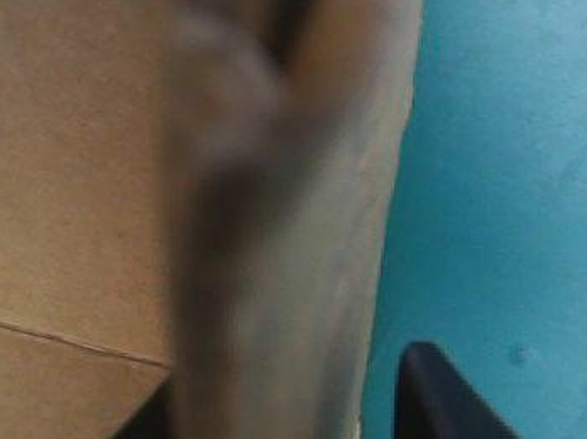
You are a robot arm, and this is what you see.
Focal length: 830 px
Along the camera's viewing axis, the point at (432, 208) is 20.9 cm out.
A straight line from the point at (393, 277) to the point at (369, 17) would be 6.5 cm long.
Checking the point at (151, 426) against the point at (560, 228), the one with less depth is the point at (151, 426).
